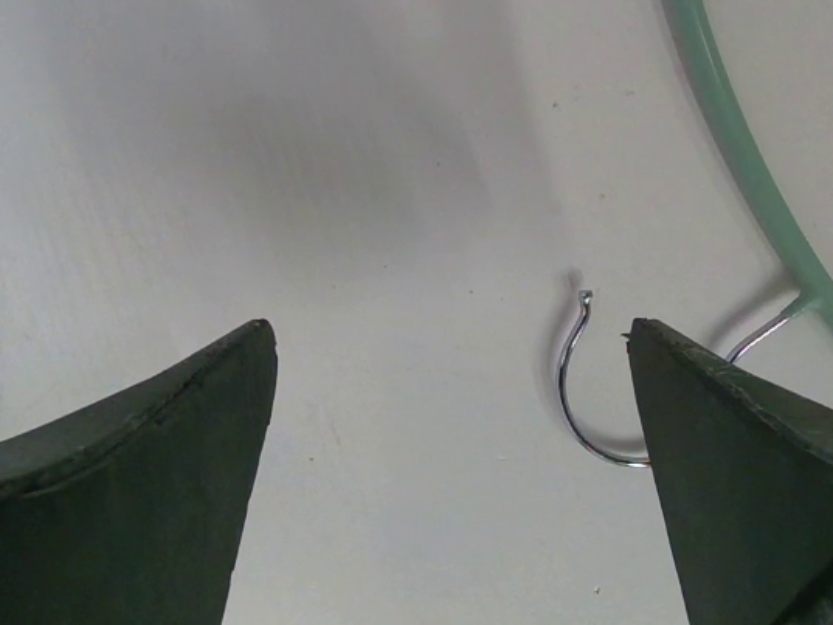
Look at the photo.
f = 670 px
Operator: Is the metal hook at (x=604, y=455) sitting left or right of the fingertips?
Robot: right
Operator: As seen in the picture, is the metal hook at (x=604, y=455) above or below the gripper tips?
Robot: below
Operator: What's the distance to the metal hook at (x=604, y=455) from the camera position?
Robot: roughly 0.196 m
